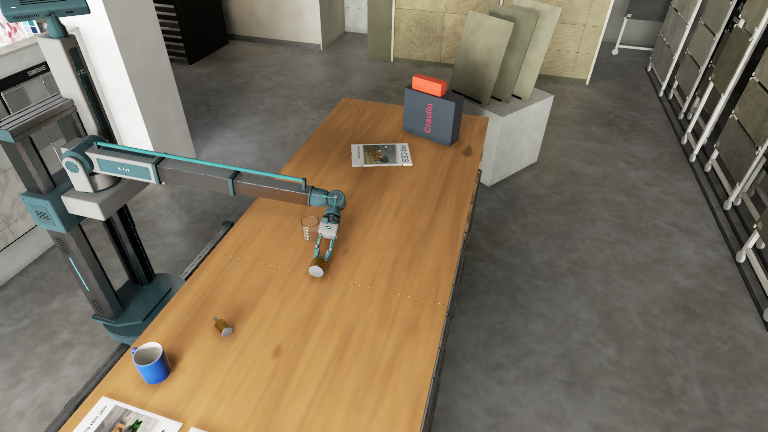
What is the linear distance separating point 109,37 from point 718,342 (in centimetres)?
412.4

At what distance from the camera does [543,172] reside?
12.729 ft

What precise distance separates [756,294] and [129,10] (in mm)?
4424

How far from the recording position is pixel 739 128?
3455 mm

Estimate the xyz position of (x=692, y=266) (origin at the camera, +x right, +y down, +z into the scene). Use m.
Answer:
(2.054, 0.336, 3.011)

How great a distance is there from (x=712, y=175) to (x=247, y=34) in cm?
578.3

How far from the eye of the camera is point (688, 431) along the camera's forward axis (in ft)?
7.015

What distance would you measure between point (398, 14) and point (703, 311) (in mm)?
4490

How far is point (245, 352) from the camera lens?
1381mm

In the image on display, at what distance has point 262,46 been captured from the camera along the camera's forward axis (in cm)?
627.0

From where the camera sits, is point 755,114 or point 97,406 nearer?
point 97,406

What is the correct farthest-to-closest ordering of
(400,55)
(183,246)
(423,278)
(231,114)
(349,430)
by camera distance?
(400,55), (231,114), (183,246), (423,278), (349,430)

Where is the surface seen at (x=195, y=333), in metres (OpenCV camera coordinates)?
(-0.597, 0.372, 1.432)

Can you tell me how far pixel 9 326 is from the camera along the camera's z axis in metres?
2.538

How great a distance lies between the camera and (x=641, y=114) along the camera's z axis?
480.0 cm

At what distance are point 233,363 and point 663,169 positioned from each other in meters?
3.981

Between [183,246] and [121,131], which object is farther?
[121,131]

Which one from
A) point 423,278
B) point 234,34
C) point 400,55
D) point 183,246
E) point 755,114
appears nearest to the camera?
point 423,278

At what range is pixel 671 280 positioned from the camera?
9.537 feet

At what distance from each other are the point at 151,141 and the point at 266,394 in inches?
109.27

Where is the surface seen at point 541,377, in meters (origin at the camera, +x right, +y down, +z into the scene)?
(0.817, 0.838, 2.347)

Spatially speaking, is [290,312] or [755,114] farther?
[755,114]

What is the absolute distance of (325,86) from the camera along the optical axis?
17.162ft
